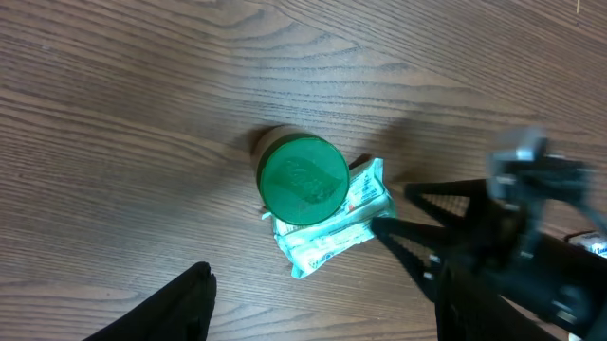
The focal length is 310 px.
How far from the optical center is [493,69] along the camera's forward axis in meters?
0.325

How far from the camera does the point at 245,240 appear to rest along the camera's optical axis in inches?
12.15

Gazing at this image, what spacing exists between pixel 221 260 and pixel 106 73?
196 millimetres

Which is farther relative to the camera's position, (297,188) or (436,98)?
(436,98)

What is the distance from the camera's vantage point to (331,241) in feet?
1.014

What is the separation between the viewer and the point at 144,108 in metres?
0.262

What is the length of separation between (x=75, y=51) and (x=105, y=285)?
21.0cm

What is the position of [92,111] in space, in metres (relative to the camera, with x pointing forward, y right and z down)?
(0.254, -0.177, -0.050)

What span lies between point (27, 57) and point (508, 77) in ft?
1.468

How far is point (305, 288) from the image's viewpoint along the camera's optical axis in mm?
336

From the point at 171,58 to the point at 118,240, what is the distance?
17.2 cm

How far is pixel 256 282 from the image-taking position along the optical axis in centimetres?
32.2

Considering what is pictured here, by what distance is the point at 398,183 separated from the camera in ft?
1.087

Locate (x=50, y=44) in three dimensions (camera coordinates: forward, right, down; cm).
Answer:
(23.8, -19.9, -10.0)

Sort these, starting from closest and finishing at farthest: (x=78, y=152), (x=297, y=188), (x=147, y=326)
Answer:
(x=147, y=326) < (x=297, y=188) < (x=78, y=152)

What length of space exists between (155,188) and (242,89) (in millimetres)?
120

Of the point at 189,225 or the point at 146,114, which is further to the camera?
the point at 189,225

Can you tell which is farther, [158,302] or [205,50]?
[205,50]

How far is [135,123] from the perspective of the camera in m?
0.263

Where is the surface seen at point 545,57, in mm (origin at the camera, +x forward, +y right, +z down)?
(336, 266, -126)

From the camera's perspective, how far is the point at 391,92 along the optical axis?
1.006ft

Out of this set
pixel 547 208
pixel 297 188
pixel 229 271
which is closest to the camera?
pixel 297 188

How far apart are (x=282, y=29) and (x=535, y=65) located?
281 millimetres
